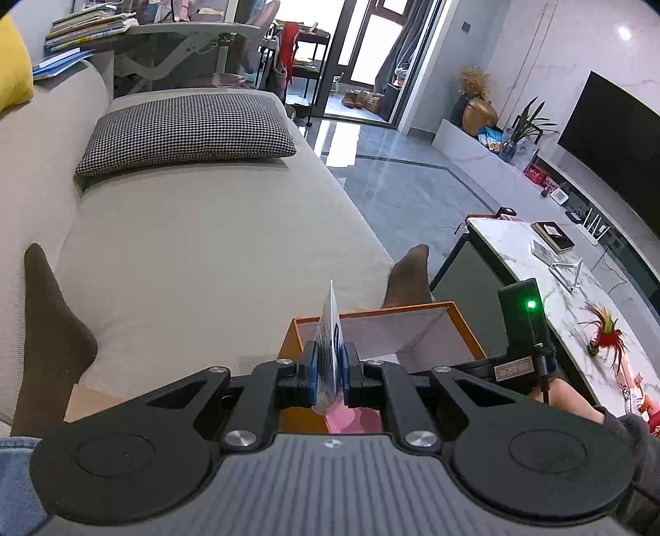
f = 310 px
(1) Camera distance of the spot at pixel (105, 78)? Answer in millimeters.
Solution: 594
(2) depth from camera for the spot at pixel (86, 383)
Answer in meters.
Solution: 0.246
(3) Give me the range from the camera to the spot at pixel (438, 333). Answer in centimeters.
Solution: 35.6
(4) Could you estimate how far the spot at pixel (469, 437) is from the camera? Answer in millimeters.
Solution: 56
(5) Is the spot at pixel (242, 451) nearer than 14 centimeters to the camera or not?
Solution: yes
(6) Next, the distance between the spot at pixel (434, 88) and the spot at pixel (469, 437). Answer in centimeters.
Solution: 267.3
